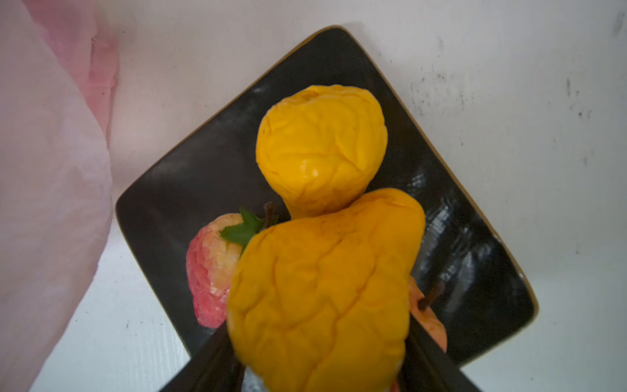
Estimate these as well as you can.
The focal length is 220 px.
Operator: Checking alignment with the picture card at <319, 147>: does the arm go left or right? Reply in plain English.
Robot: I can't spot any picture card.
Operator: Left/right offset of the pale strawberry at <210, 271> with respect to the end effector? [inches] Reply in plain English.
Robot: Looks like 2.2in left.
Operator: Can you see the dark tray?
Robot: yep
